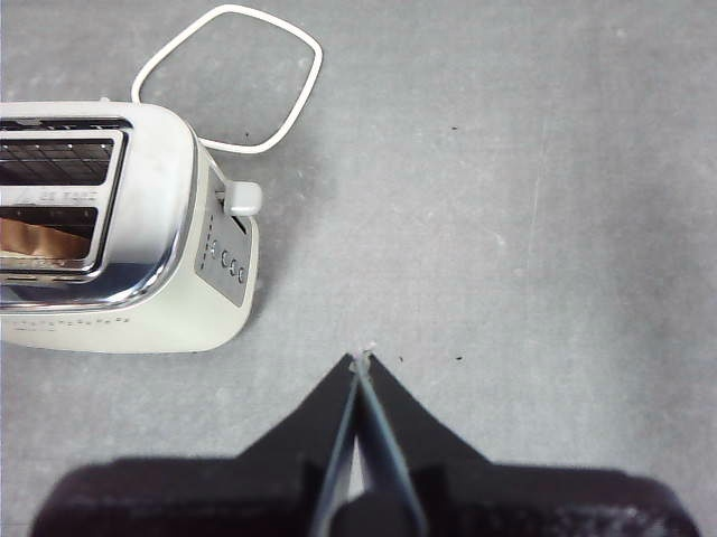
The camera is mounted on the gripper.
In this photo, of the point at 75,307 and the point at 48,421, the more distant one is the point at 48,421.
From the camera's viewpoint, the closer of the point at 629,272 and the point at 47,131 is the point at 47,131.
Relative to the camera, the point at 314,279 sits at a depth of 49.4 centimetres.
